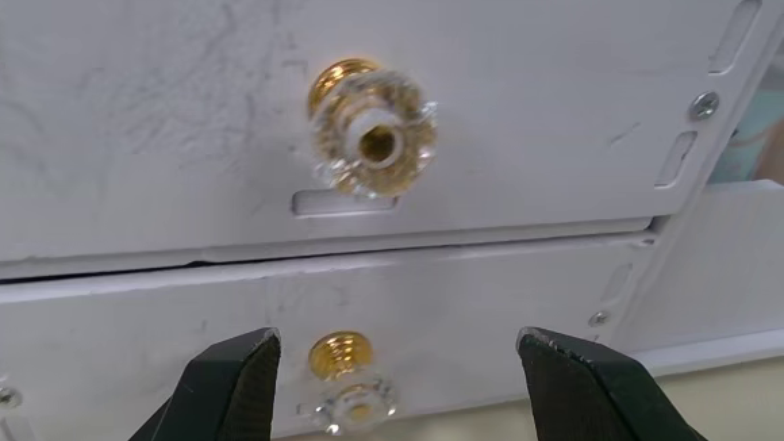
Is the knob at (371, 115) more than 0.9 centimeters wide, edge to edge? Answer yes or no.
Yes.
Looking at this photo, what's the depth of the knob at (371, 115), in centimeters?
7.8 centimeters.
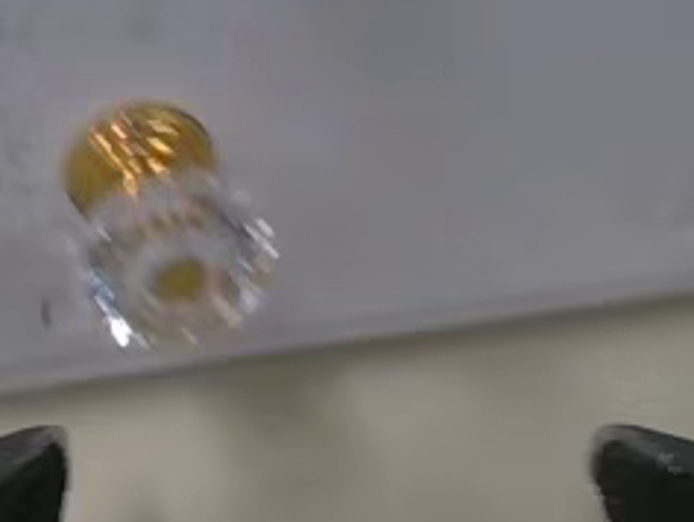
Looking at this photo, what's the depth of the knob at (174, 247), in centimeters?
10.3 centimeters.
